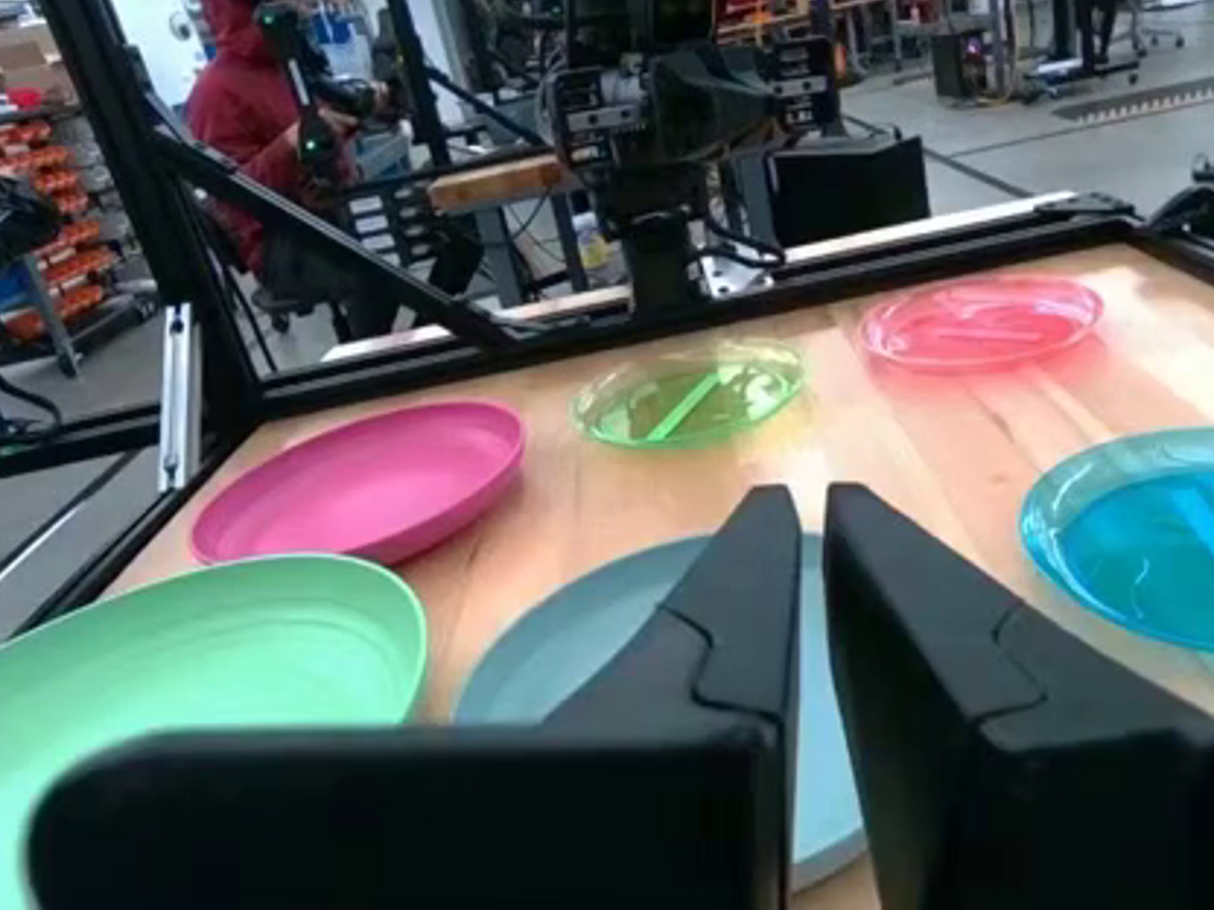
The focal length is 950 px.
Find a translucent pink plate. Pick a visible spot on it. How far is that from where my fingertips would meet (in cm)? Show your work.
Where the fingertips would meet: at (795, 541), depth ≈ 10.9 cm
Translucent pink plate: at (976, 325), depth ≈ 63.6 cm
Forward = object depth - fingertip depth = 63.6 - 10.9 = 52.7 cm
Right of the fingertips ≈ 17.3 cm
Down from the fingertips ≈ -5.6 cm
Distance = √(forward² + right² + down²) = √(52.7² + 17.3² + (-5.6)²) = 55.7 cm
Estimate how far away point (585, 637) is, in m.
0.391
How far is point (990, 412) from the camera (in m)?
0.520
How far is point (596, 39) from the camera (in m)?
0.592
